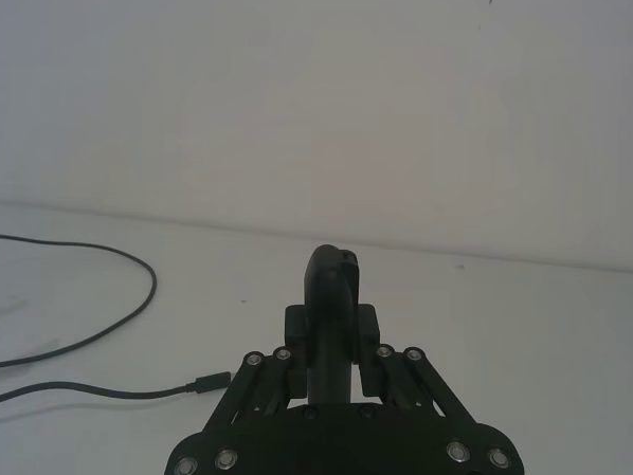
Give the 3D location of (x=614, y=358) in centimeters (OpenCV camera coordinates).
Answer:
(27.2, 11.0, 38.3)

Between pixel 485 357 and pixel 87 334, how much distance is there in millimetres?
368

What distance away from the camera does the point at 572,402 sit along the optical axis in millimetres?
335

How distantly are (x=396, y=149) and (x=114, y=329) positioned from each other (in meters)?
0.371

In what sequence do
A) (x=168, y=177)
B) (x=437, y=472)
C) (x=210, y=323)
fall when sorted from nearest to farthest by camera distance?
(x=437, y=472), (x=210, y=323), (x=168, y=177)

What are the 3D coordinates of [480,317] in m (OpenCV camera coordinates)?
(0.165, 0.081, 0.423)

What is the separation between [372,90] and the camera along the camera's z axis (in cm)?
48.2

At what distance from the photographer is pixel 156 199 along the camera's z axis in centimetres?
59.4

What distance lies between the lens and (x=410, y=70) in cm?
46.6

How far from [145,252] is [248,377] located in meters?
0.428

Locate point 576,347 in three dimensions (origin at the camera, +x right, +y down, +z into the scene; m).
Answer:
(0.243, 0.103, 0.392)

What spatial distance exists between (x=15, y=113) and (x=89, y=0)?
201 millimetres

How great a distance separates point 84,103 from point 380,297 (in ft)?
1.488

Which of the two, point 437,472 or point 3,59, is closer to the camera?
point 437,472

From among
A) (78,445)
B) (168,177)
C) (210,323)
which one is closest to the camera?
(78,445)

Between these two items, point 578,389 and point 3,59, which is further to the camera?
point 3,59

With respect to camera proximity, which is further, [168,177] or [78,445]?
[168,177]

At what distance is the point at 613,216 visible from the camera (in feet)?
1.677

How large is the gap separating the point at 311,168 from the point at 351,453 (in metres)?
0.462

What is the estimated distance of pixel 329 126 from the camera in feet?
1.673

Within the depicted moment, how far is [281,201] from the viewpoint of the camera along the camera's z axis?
0.570 metres

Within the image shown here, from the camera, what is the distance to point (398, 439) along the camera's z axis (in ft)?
0.347

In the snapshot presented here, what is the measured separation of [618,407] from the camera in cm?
33.3
